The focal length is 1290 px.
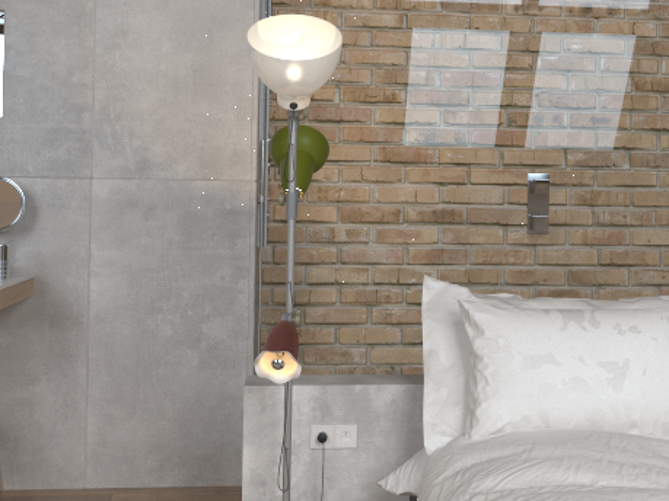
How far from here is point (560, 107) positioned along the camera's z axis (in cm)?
413

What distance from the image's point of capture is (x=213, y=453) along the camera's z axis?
4801mm

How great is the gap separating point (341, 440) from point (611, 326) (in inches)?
35.3

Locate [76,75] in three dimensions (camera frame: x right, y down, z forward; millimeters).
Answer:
(-912, -628, 4712)

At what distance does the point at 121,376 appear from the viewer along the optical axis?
478 cm

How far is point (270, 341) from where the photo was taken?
11.9 ft

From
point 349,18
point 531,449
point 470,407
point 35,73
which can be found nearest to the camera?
point 531,449

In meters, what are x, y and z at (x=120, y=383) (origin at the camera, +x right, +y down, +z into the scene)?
(-0.75, 0.47, 4.78)

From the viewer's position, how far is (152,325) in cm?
477

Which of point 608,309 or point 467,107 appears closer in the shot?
point 608,309

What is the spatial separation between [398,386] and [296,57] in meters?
1.04

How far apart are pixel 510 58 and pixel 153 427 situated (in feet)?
6.10

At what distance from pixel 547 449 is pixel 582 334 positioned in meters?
0.42

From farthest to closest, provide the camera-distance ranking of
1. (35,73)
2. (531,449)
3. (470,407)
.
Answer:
(35,73)
(470,407)
(531,449)

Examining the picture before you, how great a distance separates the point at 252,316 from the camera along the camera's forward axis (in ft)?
13.6

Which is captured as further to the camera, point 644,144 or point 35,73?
point 35,73

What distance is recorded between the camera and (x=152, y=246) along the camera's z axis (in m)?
4.75

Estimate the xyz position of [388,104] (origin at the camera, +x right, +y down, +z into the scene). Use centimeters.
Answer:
(17, -47, 412)

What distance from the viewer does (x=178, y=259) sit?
15.6 feet

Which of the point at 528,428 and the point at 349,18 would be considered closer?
the point at 528,428

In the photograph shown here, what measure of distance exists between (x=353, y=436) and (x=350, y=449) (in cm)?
4

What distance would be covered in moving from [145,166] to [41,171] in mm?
357

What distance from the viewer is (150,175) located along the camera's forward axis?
15.5 ft
